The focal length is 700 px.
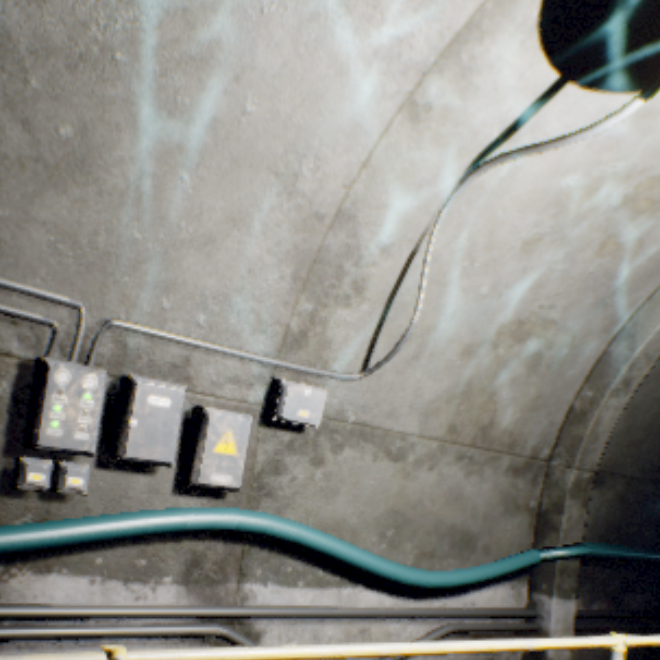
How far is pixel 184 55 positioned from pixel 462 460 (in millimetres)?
2970

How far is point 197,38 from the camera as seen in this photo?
2876 mm

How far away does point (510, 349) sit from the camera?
466 cm

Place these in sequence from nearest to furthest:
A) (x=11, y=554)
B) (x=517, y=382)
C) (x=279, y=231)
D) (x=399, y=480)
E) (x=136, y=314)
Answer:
(x=11, y=554) < (x=136, y=314) < (x=279, y=231) < (x=399, y=480) < (x=517, y=382)

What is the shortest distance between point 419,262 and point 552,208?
2.58 feet

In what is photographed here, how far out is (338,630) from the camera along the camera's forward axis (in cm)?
389

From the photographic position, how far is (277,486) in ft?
12.3

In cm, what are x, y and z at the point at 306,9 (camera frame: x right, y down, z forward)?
(-11, -118, 295)

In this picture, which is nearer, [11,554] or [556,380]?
[11,554]

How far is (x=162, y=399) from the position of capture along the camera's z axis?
320 centimetres

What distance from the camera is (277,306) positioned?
3.64 meters

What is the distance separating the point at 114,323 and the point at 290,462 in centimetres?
129

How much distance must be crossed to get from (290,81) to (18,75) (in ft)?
3.52

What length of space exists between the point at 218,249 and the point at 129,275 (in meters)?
0.44

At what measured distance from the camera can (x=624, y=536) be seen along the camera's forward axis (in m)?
5.82

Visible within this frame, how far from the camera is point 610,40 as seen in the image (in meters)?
3.41

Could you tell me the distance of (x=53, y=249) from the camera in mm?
2963

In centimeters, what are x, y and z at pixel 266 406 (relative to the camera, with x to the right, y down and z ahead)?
(-34, 42, 370)

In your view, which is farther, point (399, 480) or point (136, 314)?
point (399, 480)

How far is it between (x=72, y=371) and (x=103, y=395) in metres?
0.19

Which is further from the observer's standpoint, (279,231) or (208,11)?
(279,231)

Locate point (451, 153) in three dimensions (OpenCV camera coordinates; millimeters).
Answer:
(561, -800, 3661)

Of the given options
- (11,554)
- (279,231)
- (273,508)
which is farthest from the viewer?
(273,508)
